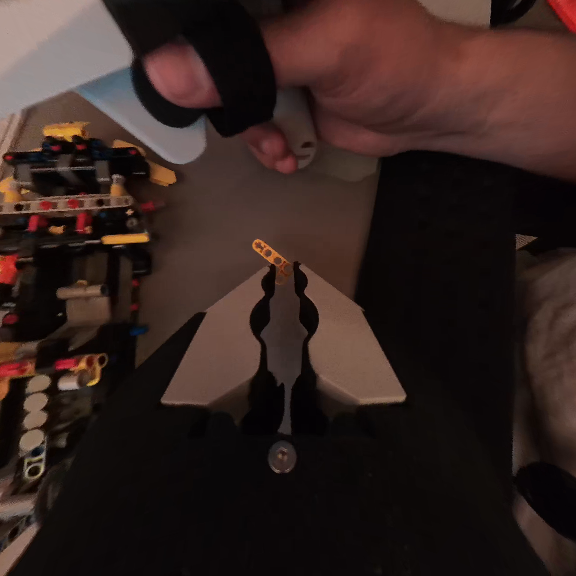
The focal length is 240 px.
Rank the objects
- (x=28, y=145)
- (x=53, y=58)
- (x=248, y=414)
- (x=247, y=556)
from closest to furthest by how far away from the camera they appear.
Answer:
(x=247, y=556), (x=53, y=58), (x=248, y=414), (x=28, y=145)

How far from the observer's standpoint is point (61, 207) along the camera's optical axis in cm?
15.0

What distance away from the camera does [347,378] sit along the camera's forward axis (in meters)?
0.07

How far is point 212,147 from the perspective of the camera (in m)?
0.20

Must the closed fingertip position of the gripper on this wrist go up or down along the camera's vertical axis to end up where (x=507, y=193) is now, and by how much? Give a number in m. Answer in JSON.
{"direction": "up", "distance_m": 0.053}

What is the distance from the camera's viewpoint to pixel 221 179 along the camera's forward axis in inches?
7.46

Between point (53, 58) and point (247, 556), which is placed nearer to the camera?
point (247, 556)

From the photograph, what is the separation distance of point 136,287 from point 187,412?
0.436ft

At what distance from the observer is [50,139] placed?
6.13 inches

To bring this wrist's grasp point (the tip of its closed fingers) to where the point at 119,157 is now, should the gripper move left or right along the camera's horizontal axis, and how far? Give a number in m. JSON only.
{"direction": "left", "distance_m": 0.114}

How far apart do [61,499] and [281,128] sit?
159mm

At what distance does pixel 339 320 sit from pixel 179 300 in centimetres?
12.1

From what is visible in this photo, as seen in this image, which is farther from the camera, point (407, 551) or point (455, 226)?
point (455, 226)

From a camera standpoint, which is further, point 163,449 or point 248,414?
point 248,414

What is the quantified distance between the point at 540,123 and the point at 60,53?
0.730 feet

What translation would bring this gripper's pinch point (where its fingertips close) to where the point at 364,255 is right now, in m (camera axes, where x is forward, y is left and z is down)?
(0.026, -0.057, -0.010)

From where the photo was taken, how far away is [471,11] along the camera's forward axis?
0.24m

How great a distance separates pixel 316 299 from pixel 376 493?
6.7 cm

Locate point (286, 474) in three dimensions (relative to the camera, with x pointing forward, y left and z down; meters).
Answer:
(0.047, 0.000, 0.037)

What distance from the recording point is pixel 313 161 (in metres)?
0.20

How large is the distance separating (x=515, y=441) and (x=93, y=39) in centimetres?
27.0

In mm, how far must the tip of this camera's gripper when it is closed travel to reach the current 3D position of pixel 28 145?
228

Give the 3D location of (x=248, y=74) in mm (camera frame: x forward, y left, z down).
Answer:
(78, 13, -69)

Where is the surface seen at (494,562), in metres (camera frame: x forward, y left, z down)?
(0.038, -0.032, 0.043)

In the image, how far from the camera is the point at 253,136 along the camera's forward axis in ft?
0.42

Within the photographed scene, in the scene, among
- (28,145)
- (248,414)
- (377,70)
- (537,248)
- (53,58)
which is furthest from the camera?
(537,248)

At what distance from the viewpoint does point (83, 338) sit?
0.13 meters
